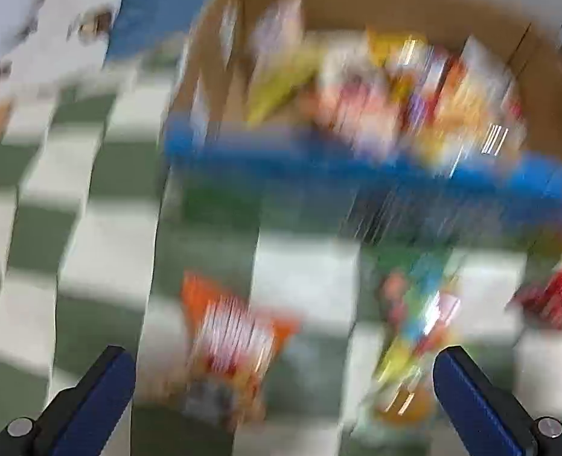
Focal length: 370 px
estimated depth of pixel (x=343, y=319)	25.6cm
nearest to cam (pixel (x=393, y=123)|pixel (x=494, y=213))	pixel (x=494, y=213)
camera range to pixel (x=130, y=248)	26.4cm
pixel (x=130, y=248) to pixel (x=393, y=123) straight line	22.5cm
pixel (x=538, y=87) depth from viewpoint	30.6cm
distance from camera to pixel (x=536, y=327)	25.0cm
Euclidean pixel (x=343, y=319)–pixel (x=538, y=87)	32.2cm
